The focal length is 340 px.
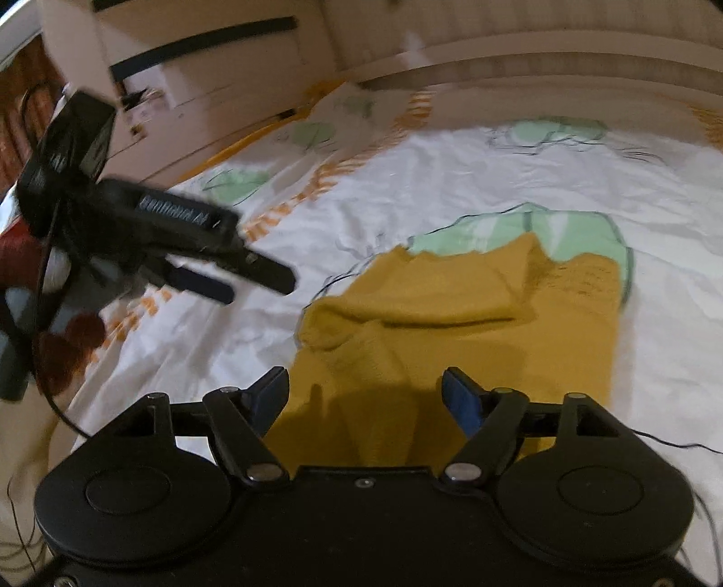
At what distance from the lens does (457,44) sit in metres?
0.759

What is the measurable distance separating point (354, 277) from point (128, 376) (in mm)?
257

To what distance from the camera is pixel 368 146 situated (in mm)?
728

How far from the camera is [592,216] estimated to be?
241 millimetres

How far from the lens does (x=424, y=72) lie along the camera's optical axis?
89.6cm

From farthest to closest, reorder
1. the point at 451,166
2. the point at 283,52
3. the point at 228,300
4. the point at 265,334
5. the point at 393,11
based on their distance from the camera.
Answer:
the point at 283,52 → the point at 393,11 → the point at 451,166 → the point at 265,334 → the point at 228,300

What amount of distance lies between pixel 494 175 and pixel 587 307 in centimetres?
31.3

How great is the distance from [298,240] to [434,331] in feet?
0.915

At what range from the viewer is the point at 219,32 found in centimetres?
72.8

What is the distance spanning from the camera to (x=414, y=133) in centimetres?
71.7

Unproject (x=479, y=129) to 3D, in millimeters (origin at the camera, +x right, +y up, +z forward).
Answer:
(250, 371, 648)

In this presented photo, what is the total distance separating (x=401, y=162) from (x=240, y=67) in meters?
0.722

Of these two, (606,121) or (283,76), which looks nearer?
(606,121)

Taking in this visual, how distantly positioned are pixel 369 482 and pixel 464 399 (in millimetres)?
51

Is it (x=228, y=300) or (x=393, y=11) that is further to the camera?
(x=393, y=11)

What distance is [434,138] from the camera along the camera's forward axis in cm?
64.1

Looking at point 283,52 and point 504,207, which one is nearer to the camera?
point 504,207

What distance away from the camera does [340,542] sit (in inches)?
1.61

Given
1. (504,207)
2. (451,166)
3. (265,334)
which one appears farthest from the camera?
(451,166)

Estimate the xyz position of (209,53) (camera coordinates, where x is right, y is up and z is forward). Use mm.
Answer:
(-474, 743, 744)

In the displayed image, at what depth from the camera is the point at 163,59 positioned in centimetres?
64.8

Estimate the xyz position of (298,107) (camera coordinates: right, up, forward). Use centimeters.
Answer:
(-22.8, 64.9, 100.4)

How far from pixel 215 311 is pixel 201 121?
0.773 meters
